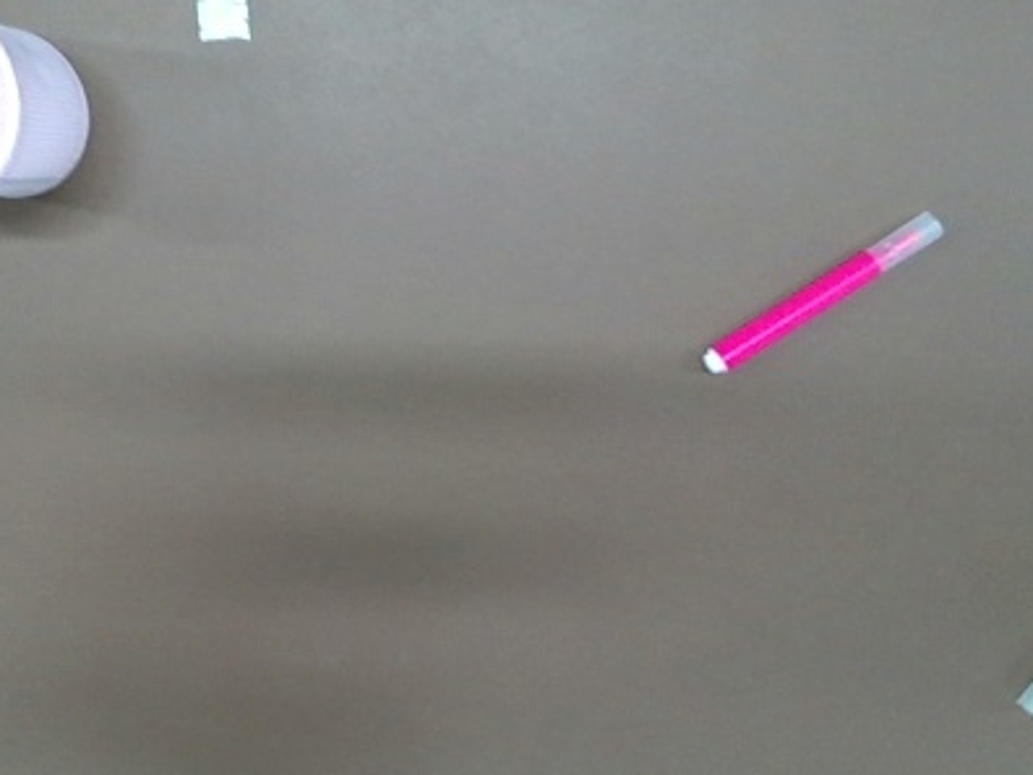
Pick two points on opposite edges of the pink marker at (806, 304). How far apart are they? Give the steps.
Actual span ≈ 13.3 cm
Opposite edges: (708, 366), (938, 221)
Span in the image = sqrt((938 - 708)^2 + (366 - 221)^2) = 272 px
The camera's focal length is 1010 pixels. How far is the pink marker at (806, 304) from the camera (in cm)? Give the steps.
Distance = focal length * actual span / span in the image = 1010 * 13.3 / 272 = 49.4 cm
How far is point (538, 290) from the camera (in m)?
0.519
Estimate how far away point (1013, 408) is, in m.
0.529
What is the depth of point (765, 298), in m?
0.518
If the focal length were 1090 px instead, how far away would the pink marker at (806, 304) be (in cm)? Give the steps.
Distance = focal length * actual span / span in the image = 1090 * 13.3 / 272 = 53.3 cm
